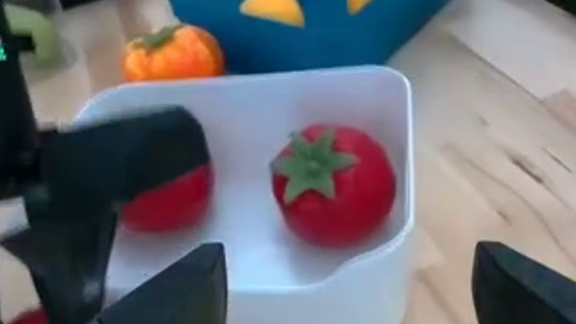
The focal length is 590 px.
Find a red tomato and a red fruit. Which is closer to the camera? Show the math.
Red tomato: pixel (169, 210), depth ≈ 33.2 cm
Red fruit: pixel (335, 183), depth ≈ 29.5 cm
Depths: 29.5 < 33.2
Closer to the camera: red fruit
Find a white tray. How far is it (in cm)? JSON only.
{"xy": [315, 296], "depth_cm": 25.2}
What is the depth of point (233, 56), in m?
0.476
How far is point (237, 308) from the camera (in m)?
0.268
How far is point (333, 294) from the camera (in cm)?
25.0
